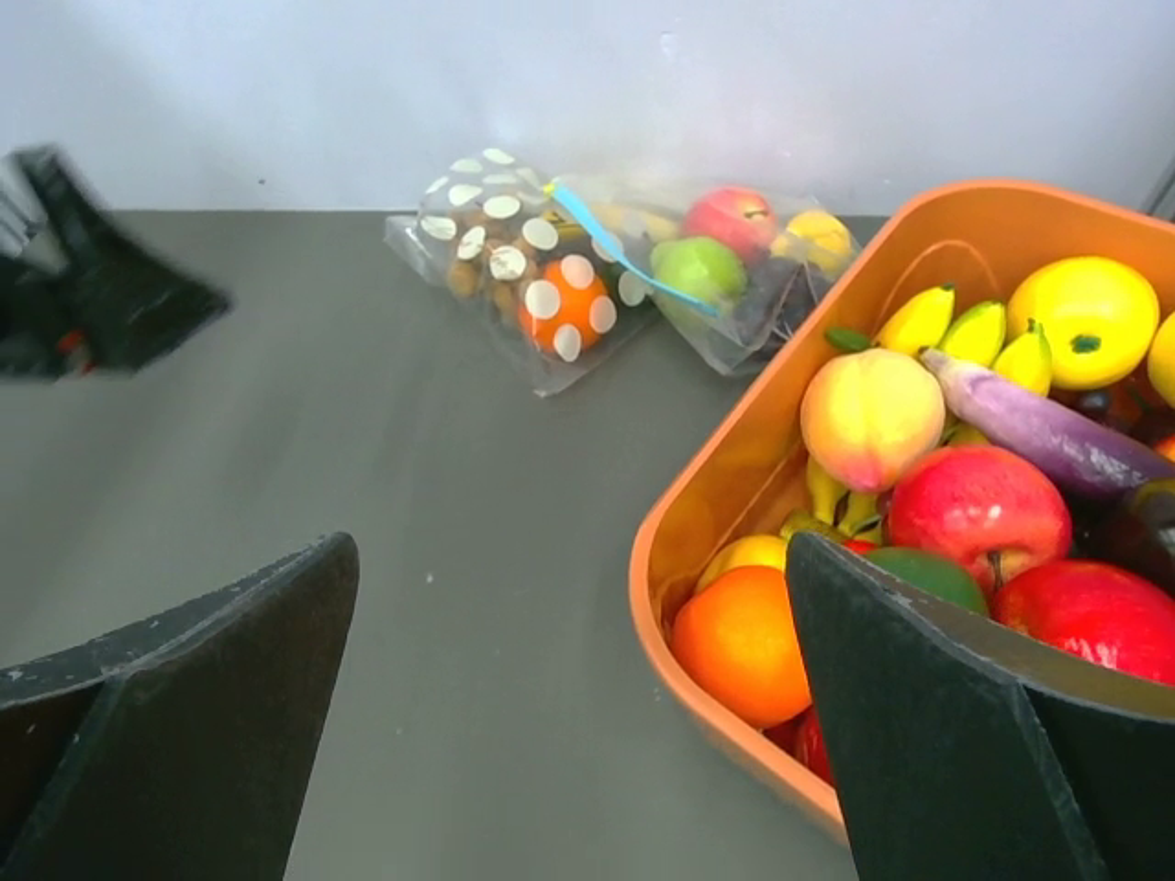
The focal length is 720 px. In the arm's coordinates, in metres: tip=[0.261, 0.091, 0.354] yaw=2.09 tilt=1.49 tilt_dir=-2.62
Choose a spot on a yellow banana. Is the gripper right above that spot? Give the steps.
Yellow banana: pixel (920, 325)
Going straight down, the gripper lands at: (645, 811)
Gap right in the picture ≈ 0.181 m
Gap up in the picture ≈ 0.233 m
Picture right, in the arm's axes = (cos(yaw), sin(yaw)) = (cos(2.09), sin(2.09)) = (-0.496, 0.868)
Picture up, in the arm's axes = (-sin(yaw), cos(yaw)) = (-0.868, -0.496)
Move = gap right × picture right + gap up × picture up = 0.181 × (-0.496, 0.868) + 0.233 × (-0.868, -0.496) = (-0.292, 0.042) m
Target = tip + move = (0.261, 0.091) + (-0.292, 0.042) = (-0.031, 0.133) m
Length of the move = √((-0.292)² + 0.042²) = 0.295 m
Lined up (within 0.02 m)? 0.295 ≥ 0.02, so no
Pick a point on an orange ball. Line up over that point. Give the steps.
Orange ball: pixel (564, 311)
Going straight down, the gripper lands at: (645, 811)
Gap right in the picture ≈ -0.041 m
Gap up in the picture ≈ 0.341 m
Picture right, in the arm's axes = (cos(yaw), sin(yaw)) = (cos(2.09), sin(2.09)) = (-0.496, 0.868)
Picture up, in the arm's axes = (-sin(yaw), cos(yaw)) = (-0.868, -0.496)
Move = gap right × picture right + gap up × picture up = -0.041 × (-0.496, 0.868) + 0.341 × (-0.868, -0.496) = (-0.276, -0.205) m
Target = tip + move = (0.261, 0.091) + (-0.276, -0.205) = (-0.015, -0.114) m
Length of the move = √((-0.276)² + (-0.205)²) = 0.344 m
Lined up to begin with (within 0.02 m)? 0.344 ≥ 0.02, so no
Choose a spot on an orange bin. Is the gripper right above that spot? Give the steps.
Orange bin: pixel (981, 234)
Going straight down, the gripper lands at: (645, 811)
Gap right in the picture ≈ 0.242 m
Gap up in the picture ≈ 0.311 m
Picture right, in the arm's axes = (cos(yaw), sin(yaw)) = (cos(2.09), sin(2.09)) = (-0.496, 0.868)
Picture up, in the arm's axes = (-sin(yaw), cos(yaw)) = (-0.868, -0.496)
Move = gap right × picture right + gap up × picture up = 0.242 × (-0.496, 0.868) + 0.311 × (-0.868, -0.496) = (-0.390, 0.056) m
Target = tip + move = (0.261, 0.091) + (-0.390, 0.056) = (-0.129, 0.147) m
Length of the move = √((-0.390)² + 0.056²) = 0.394 m
Lined up (within 0.02 m)? 0.394 ≥ 0.02, so no
